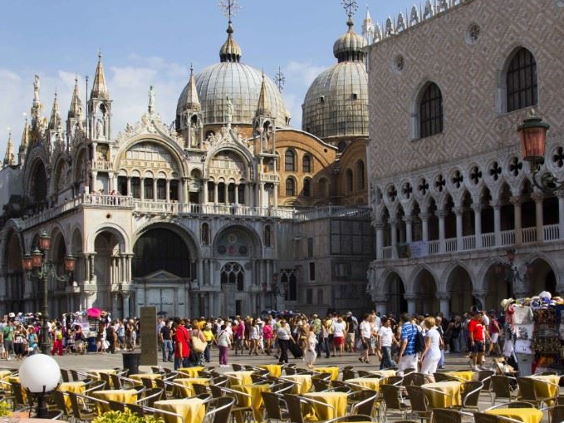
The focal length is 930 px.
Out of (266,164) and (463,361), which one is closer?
(463,361)

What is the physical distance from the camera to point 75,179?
4737 cm

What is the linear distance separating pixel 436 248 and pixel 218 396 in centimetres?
2773

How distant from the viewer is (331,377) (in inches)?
556

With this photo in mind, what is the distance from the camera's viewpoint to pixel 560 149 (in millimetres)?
31825

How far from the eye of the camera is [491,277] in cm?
3580

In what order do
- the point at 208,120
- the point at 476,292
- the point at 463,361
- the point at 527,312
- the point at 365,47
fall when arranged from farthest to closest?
1. the point at 208,120
2. the point at 365,47
3. the point at 476,292
4. the point at 463,361
5. the point at 527,312

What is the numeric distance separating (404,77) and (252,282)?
1352 cm

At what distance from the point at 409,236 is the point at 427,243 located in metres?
1.38

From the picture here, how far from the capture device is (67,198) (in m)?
48.5

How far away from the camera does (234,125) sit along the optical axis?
5755 centimetres

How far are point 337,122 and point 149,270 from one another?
63.7 ft

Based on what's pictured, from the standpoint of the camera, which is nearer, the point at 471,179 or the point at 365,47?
the point at 471,179

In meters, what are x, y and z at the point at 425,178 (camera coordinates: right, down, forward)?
(5.91, -1.37, 38.30)

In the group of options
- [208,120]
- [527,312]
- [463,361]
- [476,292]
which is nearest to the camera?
[527,312]

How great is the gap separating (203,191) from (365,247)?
8.62 meters

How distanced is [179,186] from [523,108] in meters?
19.5

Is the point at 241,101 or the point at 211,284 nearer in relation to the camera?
the point at 211,284

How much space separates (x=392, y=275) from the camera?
41.2 m

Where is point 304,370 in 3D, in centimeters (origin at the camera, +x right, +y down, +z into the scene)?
(35, 245, 1441)

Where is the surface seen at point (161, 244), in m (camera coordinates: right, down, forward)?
(-5.87, 1.62, 45.79)

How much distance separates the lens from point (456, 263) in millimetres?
36658

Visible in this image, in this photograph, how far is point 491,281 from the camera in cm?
3607
